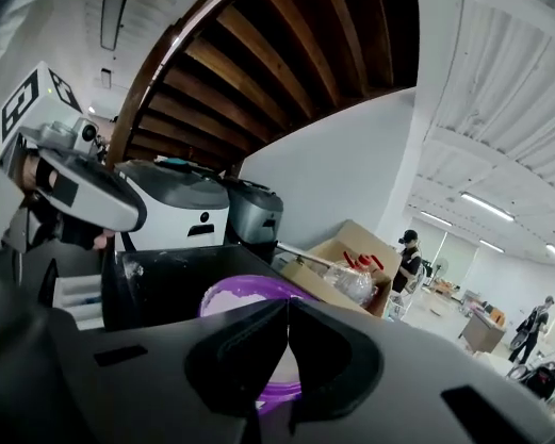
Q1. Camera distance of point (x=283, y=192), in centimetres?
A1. Approx. 168.8 centimetres

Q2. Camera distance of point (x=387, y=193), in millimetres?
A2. Approx. 1186 millimetres

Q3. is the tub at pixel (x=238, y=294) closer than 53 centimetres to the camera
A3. Yes

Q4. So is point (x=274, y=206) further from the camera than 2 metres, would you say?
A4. No

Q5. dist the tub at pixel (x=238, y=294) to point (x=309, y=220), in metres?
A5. Approx. 1.386 metres

